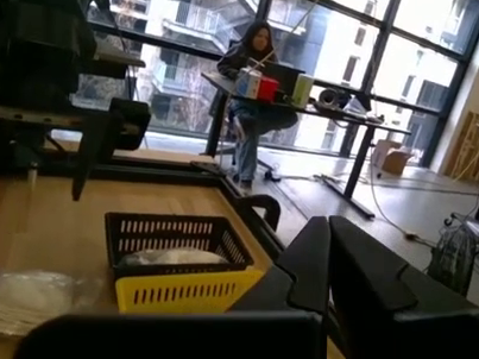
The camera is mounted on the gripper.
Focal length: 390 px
Query: Find the depth of the yellow bin @ [200, 293]. (in millimeters)
Result: 392 millimetres
Query: Find the depth of the black bin @ [139, 232]. (in millimeters)
Result: 477 millimetres
Query: You're trying to reach the yellow bin @ [200, 293]. Move left or right?
Result: Left
Query: How far do I shift left or right to line up with the black bin @ [139, 232]? (in millimeters)
Result: 206 millimetres left
